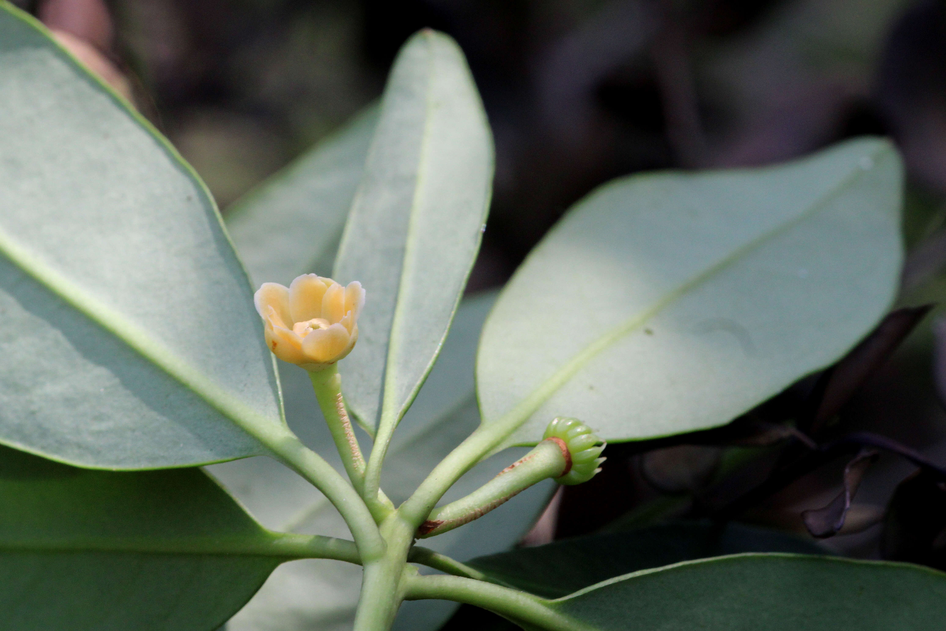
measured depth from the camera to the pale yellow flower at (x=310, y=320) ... 5.2in.
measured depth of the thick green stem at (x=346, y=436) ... 5.3in.
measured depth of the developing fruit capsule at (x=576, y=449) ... 5.2in.
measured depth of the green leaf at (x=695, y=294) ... 6.4in.
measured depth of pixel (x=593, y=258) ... 6.5in.
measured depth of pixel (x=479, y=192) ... 6.2in.
